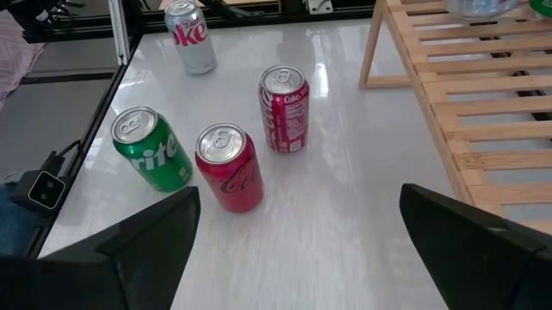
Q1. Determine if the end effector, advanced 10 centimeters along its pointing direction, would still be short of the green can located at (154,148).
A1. Yes.

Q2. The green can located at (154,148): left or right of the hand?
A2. left

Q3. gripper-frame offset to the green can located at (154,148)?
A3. Left by 14.9 centimeters; down by 5.2 centimeters; forward by 20.9 centimeters.

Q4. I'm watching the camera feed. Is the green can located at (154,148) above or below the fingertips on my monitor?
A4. Above.

